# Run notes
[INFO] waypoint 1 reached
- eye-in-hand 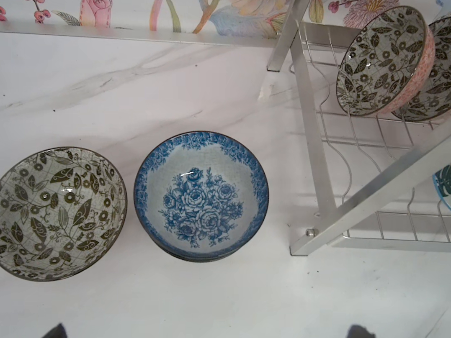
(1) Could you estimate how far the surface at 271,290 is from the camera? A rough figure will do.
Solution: 11 inches
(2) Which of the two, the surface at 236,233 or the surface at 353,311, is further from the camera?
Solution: the surface at 353,311
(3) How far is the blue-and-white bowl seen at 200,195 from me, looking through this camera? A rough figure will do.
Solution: 12 inches
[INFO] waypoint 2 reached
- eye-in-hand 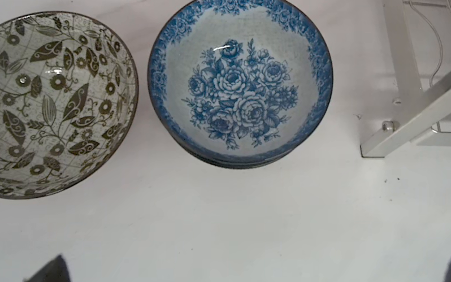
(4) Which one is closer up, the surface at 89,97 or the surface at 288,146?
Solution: the surface at 288,146
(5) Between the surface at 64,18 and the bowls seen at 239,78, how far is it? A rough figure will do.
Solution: 5 inches
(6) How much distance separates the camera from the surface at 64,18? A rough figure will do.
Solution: 10 inches
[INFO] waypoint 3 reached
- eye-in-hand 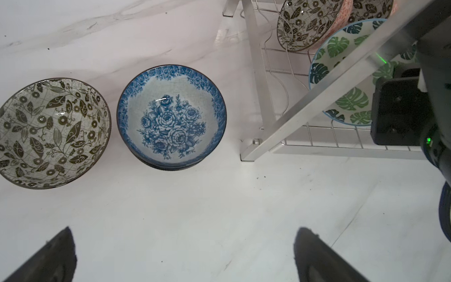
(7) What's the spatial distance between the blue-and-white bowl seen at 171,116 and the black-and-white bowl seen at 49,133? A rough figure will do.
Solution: 6 inches
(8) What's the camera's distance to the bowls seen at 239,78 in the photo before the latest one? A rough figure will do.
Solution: 11 inches
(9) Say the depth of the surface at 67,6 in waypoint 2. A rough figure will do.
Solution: 13 inches
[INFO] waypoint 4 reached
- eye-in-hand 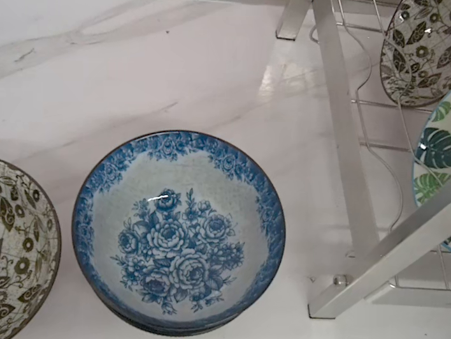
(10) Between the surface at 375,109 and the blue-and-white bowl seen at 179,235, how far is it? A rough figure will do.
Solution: 9 inches
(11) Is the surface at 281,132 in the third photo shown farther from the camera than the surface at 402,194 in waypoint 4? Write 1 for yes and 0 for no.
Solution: 0
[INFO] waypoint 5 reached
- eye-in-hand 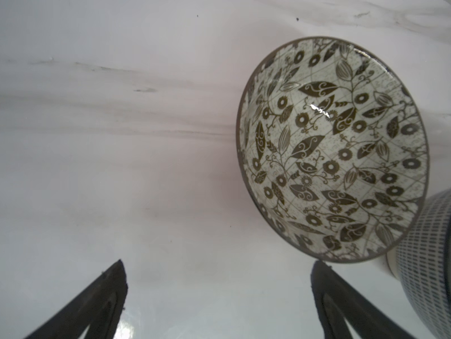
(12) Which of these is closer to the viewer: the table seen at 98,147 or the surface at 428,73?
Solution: the table seen at 98,147
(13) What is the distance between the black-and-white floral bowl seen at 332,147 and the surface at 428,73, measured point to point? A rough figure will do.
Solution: 6 inches
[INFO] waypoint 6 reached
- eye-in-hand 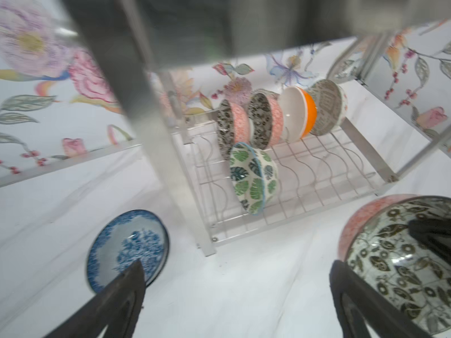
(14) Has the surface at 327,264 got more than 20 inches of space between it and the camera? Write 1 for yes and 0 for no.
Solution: 0
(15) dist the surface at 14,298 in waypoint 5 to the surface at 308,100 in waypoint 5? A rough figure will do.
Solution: 9 inches
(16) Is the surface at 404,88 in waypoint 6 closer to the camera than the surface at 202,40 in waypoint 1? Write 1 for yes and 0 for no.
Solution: 0
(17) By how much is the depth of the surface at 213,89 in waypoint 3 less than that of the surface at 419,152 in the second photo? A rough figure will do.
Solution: 2 inches
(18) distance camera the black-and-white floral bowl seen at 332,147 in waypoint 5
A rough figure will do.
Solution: 6 inches
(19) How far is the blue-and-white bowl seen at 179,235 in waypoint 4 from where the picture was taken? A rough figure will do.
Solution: 11 inches
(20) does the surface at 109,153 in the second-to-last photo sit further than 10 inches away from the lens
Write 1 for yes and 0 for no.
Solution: 0
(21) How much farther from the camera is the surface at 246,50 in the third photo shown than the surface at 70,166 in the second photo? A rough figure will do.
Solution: 5 inches
